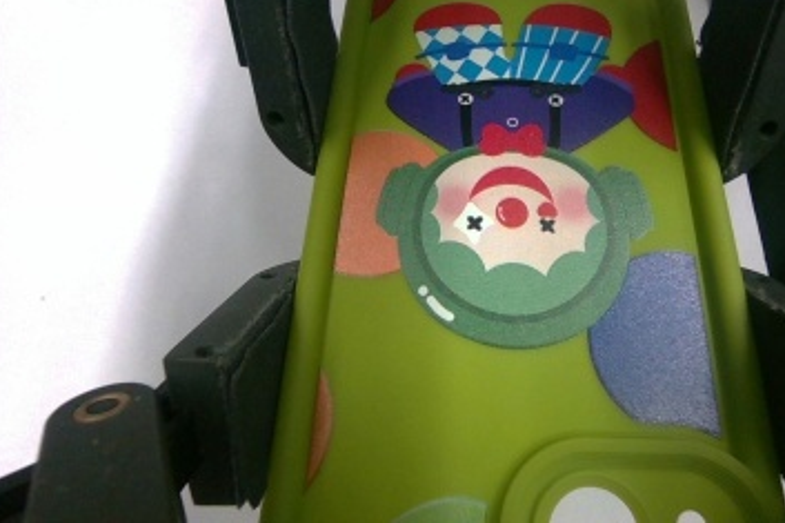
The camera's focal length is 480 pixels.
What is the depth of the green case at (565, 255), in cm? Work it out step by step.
Physical span ≈ 6.8 cm
Edge pixels: (303, 255), (734, 255)
Apparent span = 734 − 303 = 431 px
Depth = focal length × physical span ÷ apparent span = 480 × 6.8 ÷ 431 = 7.6 cm
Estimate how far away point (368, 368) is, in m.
0.072
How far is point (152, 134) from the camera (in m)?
0.190
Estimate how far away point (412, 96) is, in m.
0.090
